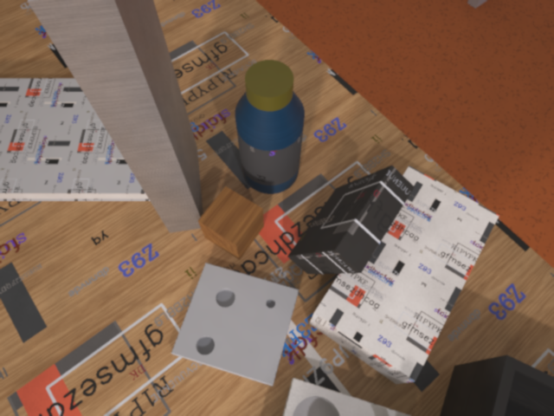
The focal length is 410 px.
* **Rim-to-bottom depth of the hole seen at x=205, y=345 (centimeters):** 0.7
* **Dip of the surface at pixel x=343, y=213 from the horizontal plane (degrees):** 64
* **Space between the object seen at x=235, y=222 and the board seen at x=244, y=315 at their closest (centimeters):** 1.2
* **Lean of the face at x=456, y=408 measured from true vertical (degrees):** 0
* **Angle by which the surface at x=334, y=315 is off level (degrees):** 0
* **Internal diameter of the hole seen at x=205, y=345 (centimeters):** 1.3
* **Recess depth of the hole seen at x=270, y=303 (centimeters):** 0.5
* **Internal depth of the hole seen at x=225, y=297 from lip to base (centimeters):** 0.6
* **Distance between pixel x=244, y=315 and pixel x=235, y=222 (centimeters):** 6.5
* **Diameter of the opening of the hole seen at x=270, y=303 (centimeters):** 0.7
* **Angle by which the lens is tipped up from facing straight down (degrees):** 25
